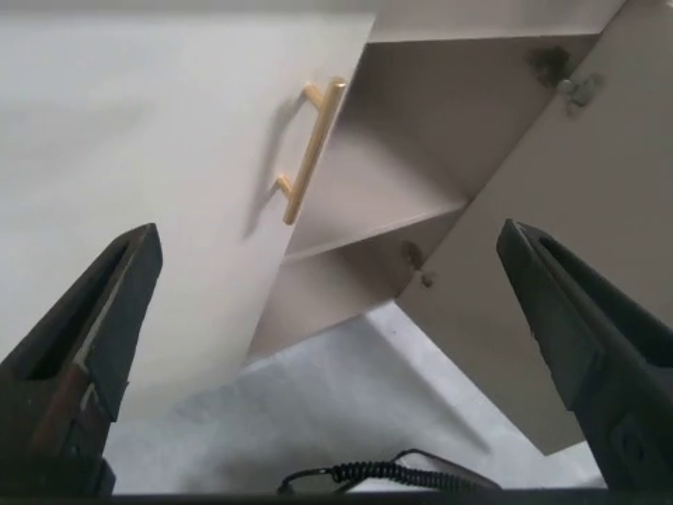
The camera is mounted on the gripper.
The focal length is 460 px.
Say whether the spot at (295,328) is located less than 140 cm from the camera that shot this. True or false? true
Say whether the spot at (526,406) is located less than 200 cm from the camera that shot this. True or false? true
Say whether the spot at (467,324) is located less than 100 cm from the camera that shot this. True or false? true
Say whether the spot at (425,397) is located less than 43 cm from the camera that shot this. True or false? false
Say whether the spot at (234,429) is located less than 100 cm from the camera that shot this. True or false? true
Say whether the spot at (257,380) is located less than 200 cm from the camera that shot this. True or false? true
